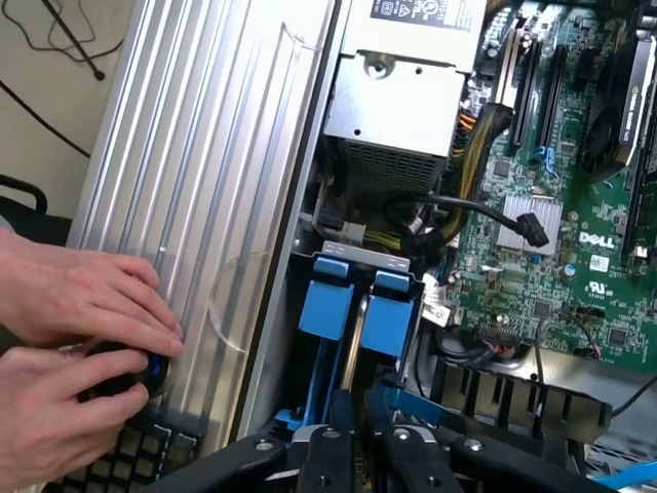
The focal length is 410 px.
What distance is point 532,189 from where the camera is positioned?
1.082 ft

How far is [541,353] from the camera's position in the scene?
33.0 centimetres

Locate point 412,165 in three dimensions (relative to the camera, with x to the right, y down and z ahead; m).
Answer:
(0.046, -0.046, 0.219)

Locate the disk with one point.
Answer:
[420, 410]

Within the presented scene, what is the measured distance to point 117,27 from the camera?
1.464 meters

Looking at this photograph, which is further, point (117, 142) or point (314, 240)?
point (117, 142)

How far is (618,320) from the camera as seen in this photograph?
12.37 inches

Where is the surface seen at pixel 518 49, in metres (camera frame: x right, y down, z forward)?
(0.161, -0.170, 0.337)

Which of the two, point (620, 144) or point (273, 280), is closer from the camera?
point (273, 280)

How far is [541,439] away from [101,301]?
0.322 meters

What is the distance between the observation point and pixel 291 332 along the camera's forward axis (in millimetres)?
231

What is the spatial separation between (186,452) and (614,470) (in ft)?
1.025

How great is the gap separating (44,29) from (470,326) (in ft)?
6.139

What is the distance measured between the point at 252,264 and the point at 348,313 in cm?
18.7

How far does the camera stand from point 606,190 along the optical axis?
0.325 m

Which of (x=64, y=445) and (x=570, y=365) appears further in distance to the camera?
(x=570, y=365)

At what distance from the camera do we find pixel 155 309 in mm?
344

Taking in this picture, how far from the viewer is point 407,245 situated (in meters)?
0.272
